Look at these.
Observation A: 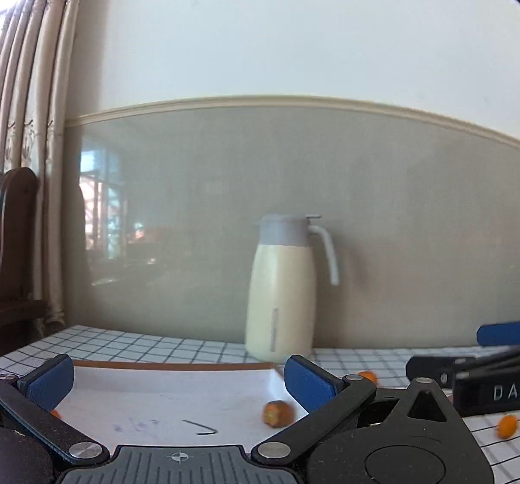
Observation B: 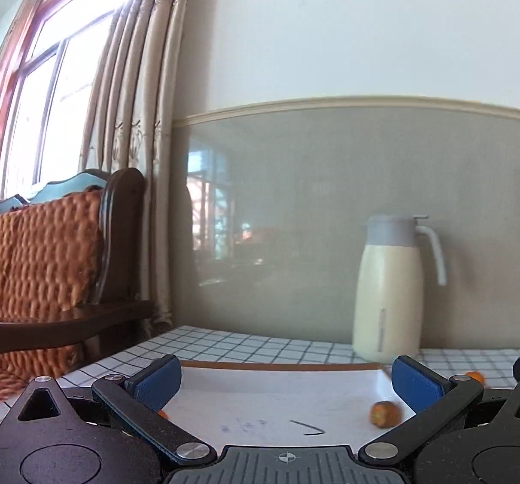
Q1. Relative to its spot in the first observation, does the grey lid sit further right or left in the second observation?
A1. Right

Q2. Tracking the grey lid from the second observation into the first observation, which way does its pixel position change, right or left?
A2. Left

